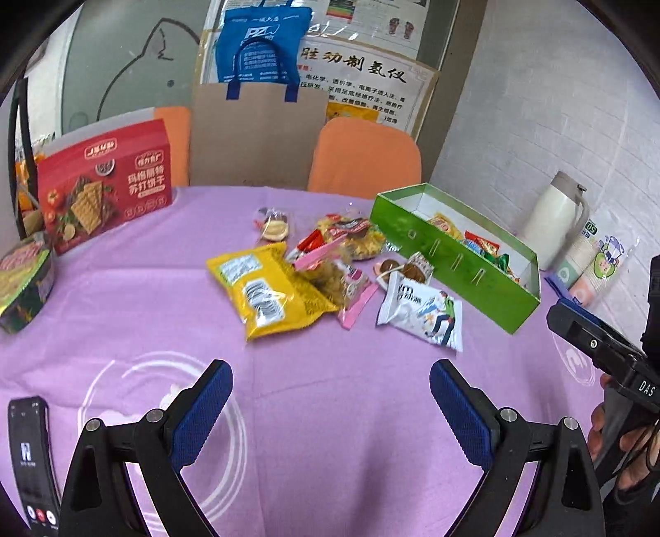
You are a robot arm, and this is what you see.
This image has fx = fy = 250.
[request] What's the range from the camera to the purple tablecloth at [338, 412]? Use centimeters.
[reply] The range from the camera to the purple tablecloth at [338, 412] is 18.3 cm.
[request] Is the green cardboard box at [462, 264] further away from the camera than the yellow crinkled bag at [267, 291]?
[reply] Yes.
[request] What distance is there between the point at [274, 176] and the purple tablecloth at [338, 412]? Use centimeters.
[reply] The purple tablecloth at [338, 412] lies at a distance from the point at [274, 176] of about 75.7 cm.
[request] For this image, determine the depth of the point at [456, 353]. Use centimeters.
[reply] The depth of the point at [456, 353] is 25.2 cm.
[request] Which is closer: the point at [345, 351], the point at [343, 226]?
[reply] The point at [345, 351] and the point at [343, 226] differ in depth, and the closer of them is the point at [345, 351].
